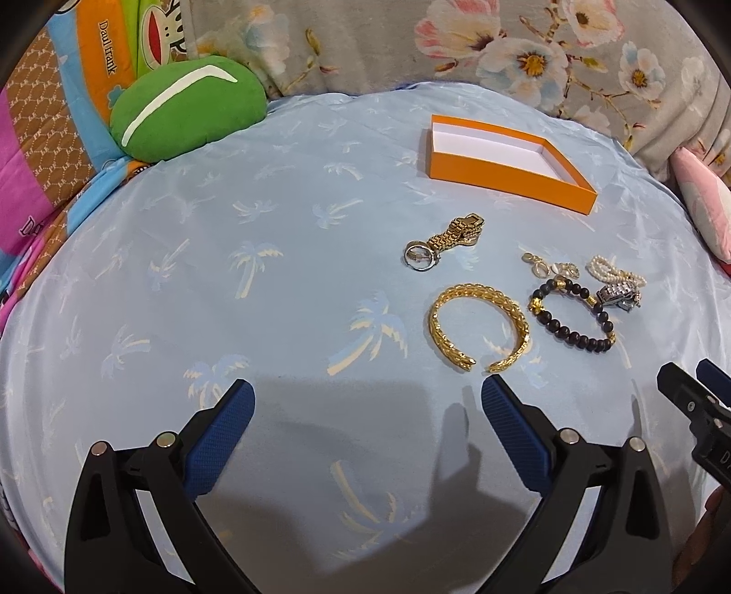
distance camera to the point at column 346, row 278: 178 millimetres
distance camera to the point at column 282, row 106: 508 millimetres
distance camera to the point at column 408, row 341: 148 millimetres
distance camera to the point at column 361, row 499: 96 millimetres
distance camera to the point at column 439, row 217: 226 millimetres
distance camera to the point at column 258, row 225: 221 millimetres
